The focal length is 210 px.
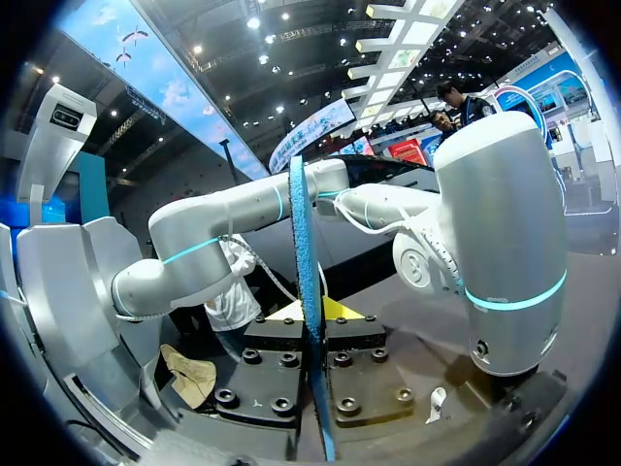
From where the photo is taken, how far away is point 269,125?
592.9 centimetres

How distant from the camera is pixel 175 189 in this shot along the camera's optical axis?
533.0 centimetres

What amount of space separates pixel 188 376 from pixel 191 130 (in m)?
5.971

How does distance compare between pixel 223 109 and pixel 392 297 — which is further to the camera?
pixel 223 109

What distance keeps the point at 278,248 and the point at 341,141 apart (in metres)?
4.495

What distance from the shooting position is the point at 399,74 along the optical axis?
5025mm

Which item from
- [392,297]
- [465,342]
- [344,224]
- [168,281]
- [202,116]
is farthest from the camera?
[202,116]

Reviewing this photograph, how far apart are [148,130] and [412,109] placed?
28.835 ft

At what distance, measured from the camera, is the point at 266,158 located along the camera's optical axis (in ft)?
20.569

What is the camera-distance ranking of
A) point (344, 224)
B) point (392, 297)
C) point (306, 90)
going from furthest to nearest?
point (306, 90) > point (344, 224) > point (392, 297)

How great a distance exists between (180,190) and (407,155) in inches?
283.86

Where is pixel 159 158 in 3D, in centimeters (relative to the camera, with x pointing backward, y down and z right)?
(-496.2, -207.6, -495.4)

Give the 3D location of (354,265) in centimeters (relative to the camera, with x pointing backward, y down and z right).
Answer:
(-271.9, 56.4, 53.7)

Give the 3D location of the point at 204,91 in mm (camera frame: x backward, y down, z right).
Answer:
(-3902, -3369, -2824)

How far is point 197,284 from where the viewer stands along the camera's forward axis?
30.2 centimetres

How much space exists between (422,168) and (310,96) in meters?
4.521

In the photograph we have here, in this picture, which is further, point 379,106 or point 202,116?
point 379,106

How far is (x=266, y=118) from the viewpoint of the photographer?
18.758 ft

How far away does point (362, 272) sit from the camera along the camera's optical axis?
2.722 metres

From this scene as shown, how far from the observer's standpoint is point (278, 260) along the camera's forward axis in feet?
8.656

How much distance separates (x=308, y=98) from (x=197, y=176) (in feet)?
13.588

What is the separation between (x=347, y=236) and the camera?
2693 mm

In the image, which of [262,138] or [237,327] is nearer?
[237,327]
